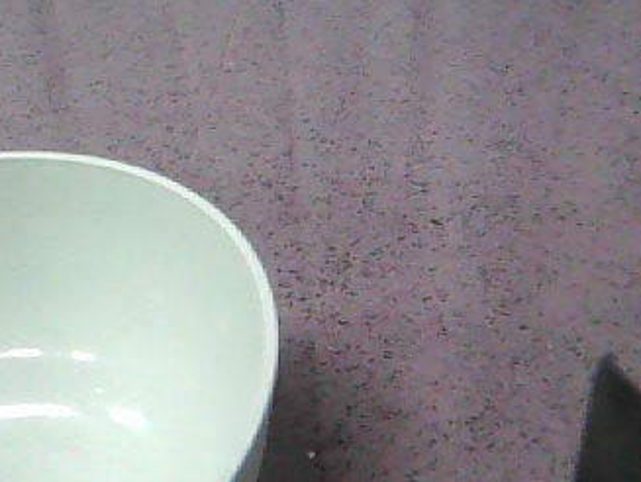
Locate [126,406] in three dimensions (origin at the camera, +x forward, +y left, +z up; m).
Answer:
(0.338, 0.068, -0.058)

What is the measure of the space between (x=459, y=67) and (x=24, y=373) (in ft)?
1.038

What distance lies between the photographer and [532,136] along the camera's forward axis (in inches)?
19.61

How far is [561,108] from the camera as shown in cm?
51.7

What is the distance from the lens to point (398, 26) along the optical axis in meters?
0.601

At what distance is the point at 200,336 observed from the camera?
31.0cm

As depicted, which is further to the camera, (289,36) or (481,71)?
(289,36)

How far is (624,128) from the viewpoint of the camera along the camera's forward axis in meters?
0.500

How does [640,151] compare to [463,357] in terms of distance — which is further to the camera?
[640,151]

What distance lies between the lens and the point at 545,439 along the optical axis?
347 millimetres

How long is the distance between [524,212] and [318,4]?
0.247 meters

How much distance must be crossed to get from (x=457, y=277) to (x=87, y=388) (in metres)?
0.163

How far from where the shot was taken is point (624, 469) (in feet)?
0.347

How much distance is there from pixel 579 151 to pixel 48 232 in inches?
10.73

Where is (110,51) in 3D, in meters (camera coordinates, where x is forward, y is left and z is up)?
(0.589, 0.130, 0.118)

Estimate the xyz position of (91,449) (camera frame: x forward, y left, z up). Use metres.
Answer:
(0.333, 0.080, -0.072)

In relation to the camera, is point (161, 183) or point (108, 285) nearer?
point (161, 183)

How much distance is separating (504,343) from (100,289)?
0.516ft

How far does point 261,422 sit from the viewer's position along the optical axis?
228 mm

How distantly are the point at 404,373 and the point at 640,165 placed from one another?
178 mm

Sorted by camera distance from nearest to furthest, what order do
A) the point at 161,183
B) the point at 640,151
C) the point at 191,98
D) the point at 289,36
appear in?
the point at 161,183 < the point at 640,151 < the point at 191,98 < the point at 289,36

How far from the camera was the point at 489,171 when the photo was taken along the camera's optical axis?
475mm

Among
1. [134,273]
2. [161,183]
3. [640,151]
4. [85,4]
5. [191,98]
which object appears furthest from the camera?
[85,4]
